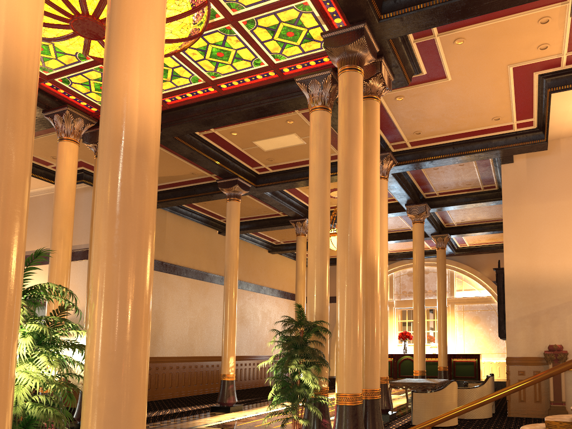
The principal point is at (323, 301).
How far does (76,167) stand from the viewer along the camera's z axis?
907cm

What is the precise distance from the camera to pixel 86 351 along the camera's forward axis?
9.04 feet

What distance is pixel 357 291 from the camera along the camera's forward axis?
253 inches

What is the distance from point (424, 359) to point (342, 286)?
8535mm

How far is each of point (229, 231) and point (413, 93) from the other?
568 centimetres

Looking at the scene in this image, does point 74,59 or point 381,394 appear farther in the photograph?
point 381,394

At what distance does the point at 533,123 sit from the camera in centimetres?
1016

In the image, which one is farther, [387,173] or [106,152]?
[387,173]

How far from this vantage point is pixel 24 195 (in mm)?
2209

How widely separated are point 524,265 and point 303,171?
19.5 feet

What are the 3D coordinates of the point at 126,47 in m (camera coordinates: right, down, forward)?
(-1.20, -1.51, 2.89)

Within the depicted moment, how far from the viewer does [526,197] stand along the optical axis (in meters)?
11.3

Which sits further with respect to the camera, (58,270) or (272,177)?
(272,177)

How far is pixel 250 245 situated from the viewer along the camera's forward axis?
2035 cm

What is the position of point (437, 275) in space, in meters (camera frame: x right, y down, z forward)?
(4.28, -0.96, 18.41)

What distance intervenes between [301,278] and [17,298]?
13.9 meters

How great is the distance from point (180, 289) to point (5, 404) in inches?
572

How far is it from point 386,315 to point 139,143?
827cm

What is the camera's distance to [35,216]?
14.4 m

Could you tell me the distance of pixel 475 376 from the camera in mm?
19148

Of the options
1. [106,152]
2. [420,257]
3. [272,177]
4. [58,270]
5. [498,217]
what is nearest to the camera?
[106,152]

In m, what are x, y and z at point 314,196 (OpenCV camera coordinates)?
(-0.17, -1.64, 7.67)

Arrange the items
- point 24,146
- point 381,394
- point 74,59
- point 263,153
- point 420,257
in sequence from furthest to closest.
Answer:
point 420,257 > point 263,153 > point 381,394 > point 74,59 > point 24,146
